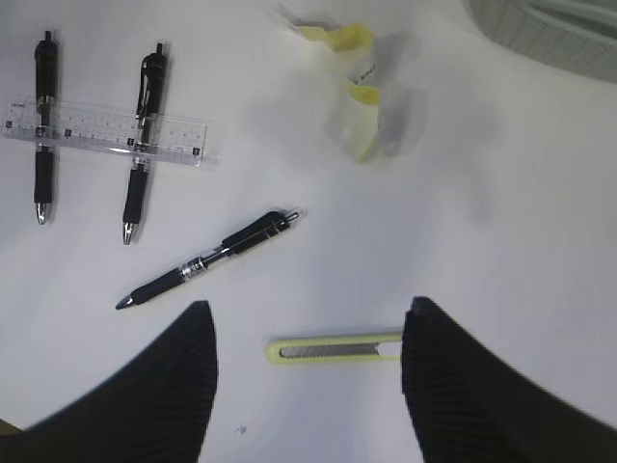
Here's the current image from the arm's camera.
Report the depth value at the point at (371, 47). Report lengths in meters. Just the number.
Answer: 0.307
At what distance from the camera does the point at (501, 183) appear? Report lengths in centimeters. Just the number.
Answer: 30.4
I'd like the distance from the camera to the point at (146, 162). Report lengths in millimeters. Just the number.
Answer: 345
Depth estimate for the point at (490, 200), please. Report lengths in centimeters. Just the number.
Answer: 30.5
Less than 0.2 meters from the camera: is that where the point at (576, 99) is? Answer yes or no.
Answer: no
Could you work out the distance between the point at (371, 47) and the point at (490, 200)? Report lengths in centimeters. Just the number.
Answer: 12.5
